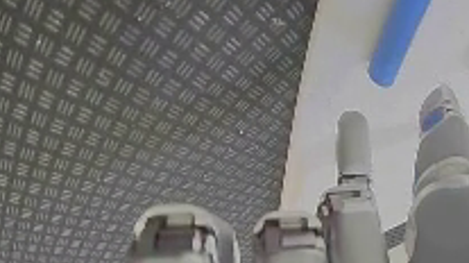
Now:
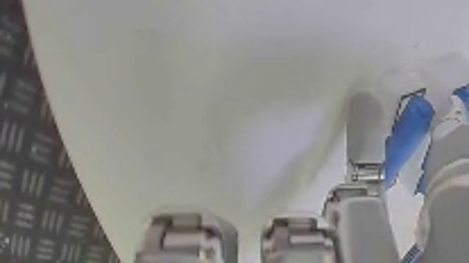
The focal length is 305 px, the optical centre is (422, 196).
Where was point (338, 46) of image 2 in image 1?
out of view
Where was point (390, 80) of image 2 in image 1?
out of view
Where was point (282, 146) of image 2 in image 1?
out of view
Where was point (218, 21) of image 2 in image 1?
out of view
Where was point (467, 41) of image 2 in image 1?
out of view
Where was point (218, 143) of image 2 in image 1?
out of view
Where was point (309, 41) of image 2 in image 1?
out of view
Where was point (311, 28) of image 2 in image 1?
out of view
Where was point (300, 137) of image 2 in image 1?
out of view
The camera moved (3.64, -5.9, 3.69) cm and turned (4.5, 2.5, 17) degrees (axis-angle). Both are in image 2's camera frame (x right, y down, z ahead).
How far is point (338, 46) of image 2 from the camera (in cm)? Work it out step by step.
Same point in image 1: out of view, so can't triangulate
Depth by eye ~ 10.3 cm
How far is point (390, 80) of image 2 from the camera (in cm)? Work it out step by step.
Same point in image 1: out of view, so can't triangulate
Depth by eye ~ 13.6 cm
